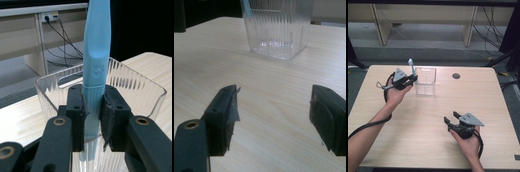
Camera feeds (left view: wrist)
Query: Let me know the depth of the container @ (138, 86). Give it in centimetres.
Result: Approx. 18.4 centimetres
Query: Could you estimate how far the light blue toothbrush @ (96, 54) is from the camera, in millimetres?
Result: Approx. 81 millimetres
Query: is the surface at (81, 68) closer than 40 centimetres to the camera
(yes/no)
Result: Yes
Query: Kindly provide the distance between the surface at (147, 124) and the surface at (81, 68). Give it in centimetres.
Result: Approx. 13.1 centimetres
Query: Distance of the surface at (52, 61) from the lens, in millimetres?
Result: Approx. 2016 millimetres
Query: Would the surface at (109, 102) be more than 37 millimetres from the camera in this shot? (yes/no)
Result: Yes
